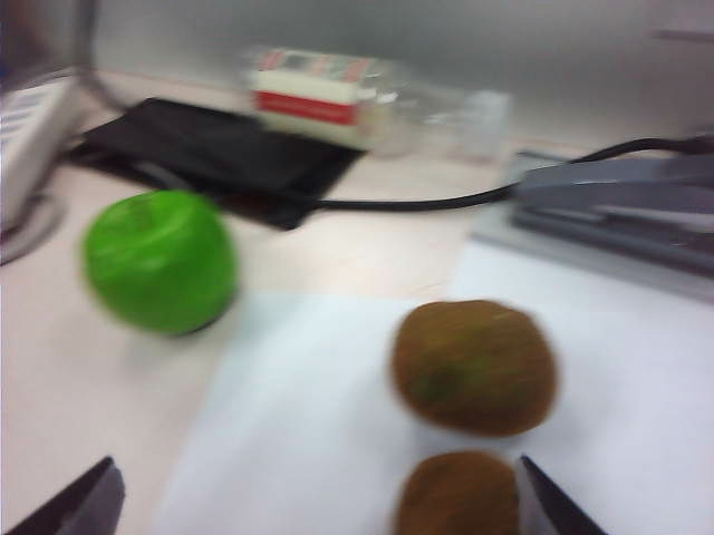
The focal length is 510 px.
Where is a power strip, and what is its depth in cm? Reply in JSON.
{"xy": [38, 116], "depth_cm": 44.5}
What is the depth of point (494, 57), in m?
0.335
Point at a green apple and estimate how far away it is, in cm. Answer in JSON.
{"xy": [160, 256], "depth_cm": 24.7}
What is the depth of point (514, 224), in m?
0.306
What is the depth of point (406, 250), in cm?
31.2
